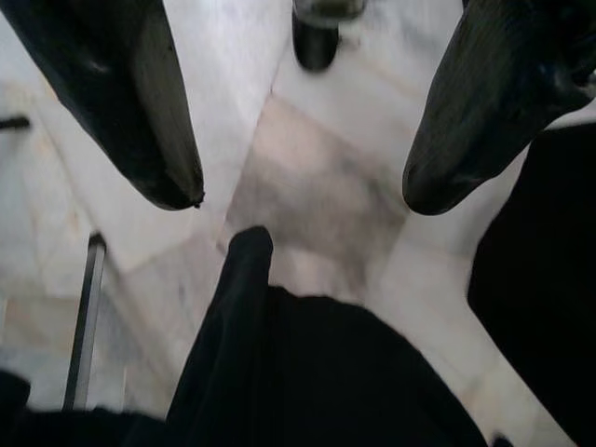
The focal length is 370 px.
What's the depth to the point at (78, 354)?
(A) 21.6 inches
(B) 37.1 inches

(A) 21.6 inches

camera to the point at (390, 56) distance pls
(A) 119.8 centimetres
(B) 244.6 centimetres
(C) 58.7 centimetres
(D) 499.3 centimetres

(C) 58.7 centimetres

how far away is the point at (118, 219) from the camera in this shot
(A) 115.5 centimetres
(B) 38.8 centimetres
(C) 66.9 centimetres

(C) 66.9 centimetres

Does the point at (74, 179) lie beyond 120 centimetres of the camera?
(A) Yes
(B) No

(B) No

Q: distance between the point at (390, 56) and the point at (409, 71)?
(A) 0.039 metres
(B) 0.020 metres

(A) 0.039 metres

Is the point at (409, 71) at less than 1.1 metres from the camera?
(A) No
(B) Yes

(B) Yes

